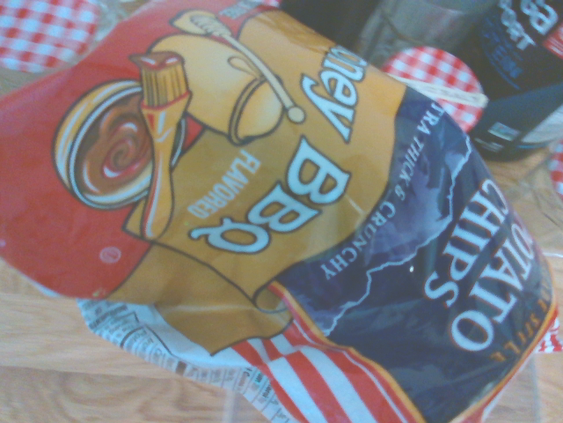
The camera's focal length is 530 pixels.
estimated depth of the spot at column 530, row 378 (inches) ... 17
